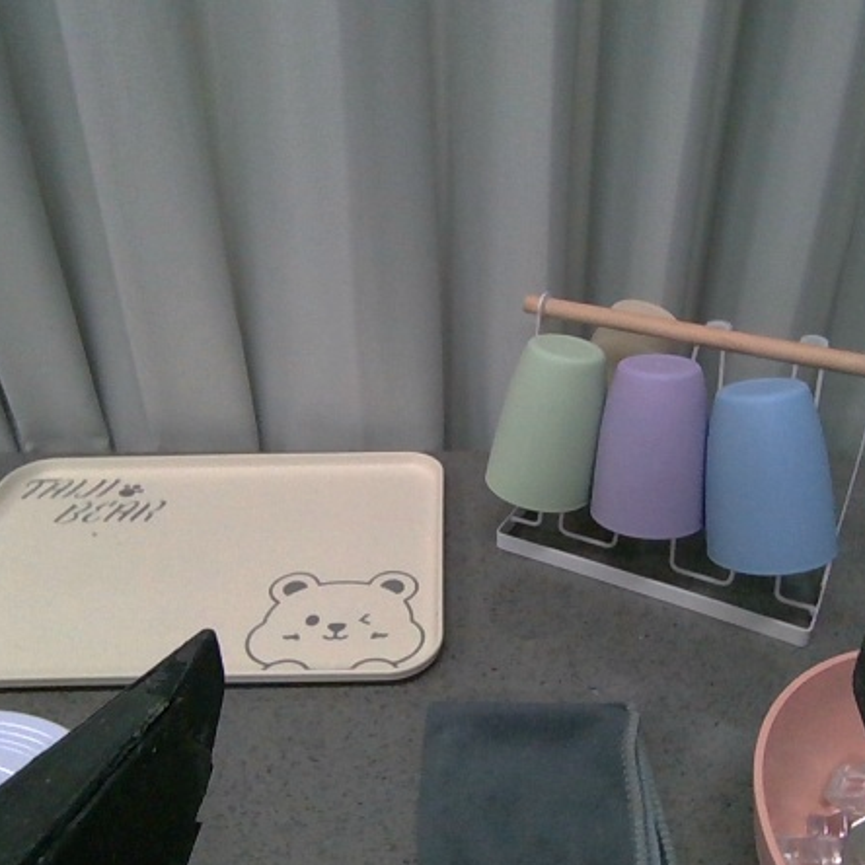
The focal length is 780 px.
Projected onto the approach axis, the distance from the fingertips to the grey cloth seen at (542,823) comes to 17.0 cm.
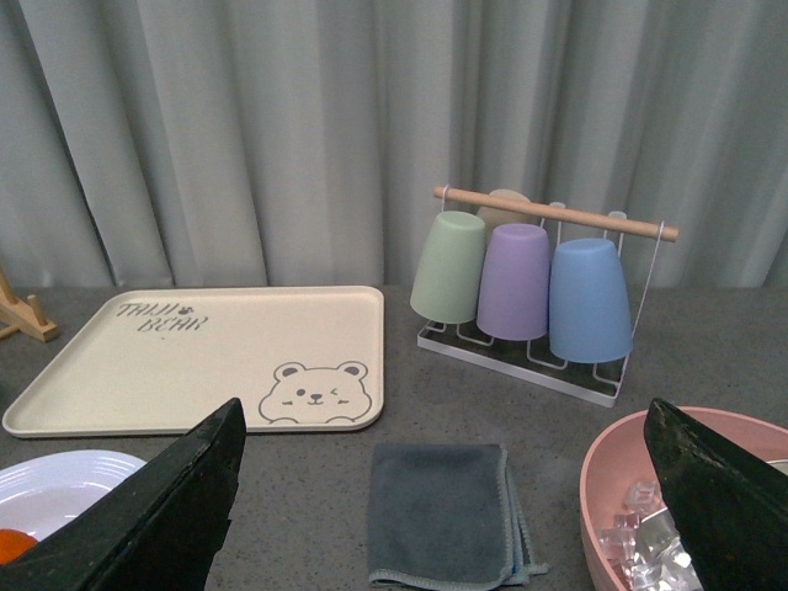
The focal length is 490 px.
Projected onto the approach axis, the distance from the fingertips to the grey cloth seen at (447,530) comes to 16.2 cm.
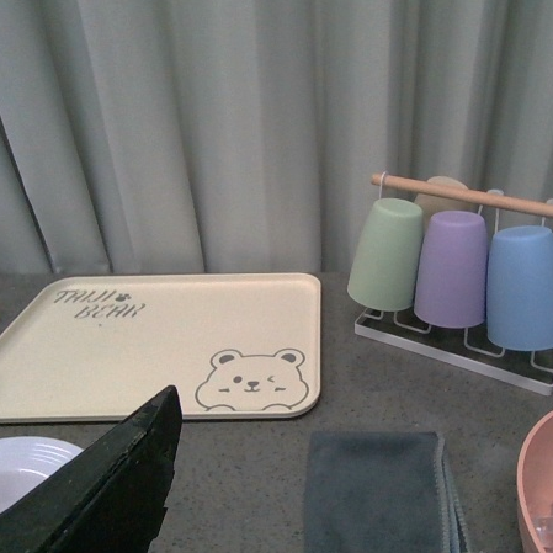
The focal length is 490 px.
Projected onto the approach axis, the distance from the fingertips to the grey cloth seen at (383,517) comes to 16.1 cm.
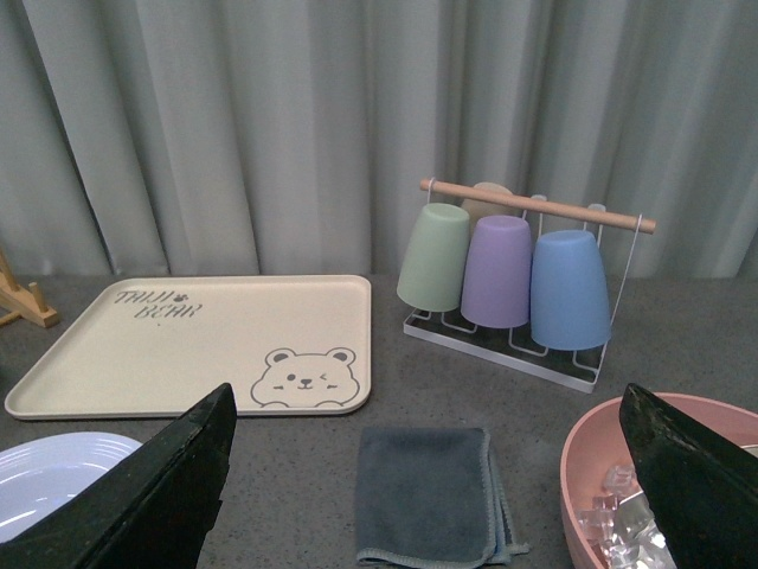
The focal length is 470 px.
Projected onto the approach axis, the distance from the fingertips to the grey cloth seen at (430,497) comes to 17.3 cm.
